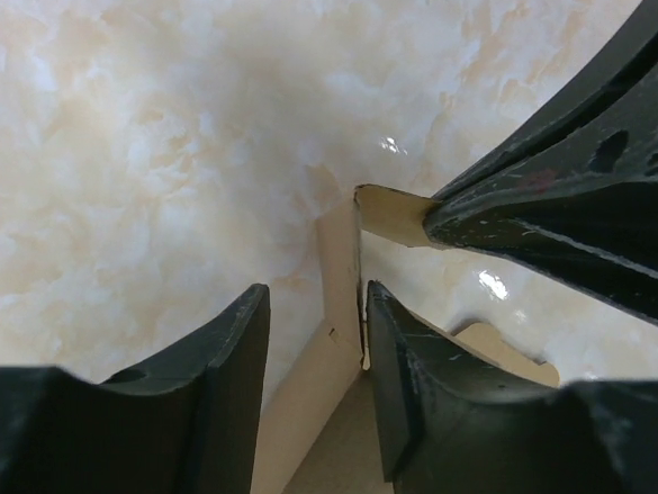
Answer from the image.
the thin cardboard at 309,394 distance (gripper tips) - 9.9 cm
